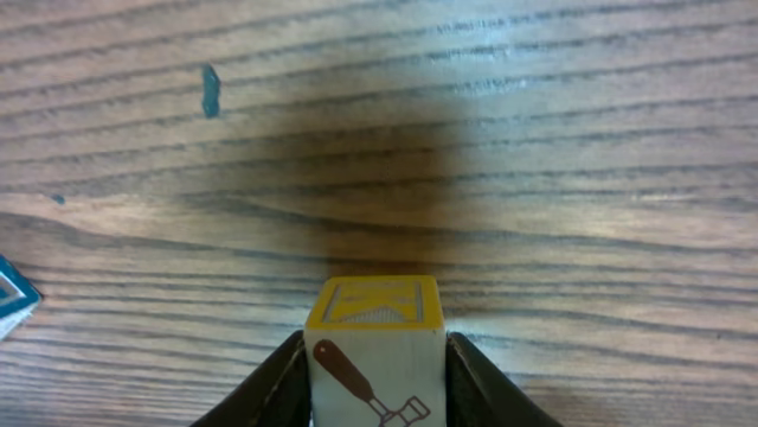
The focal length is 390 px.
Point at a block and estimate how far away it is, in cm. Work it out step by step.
Position in the image: (374, 326)
Endpoints: (307, 351), (444, 351)
Size in the image = 444 - 307 = 137 px
Actual size: about 2.8 cm
Distance = focal length * actual size / size in the image = 390 * 2.8 / 137 = 8.0 cm
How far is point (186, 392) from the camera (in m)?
0.121
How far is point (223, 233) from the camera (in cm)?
10.9
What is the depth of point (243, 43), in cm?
9.9
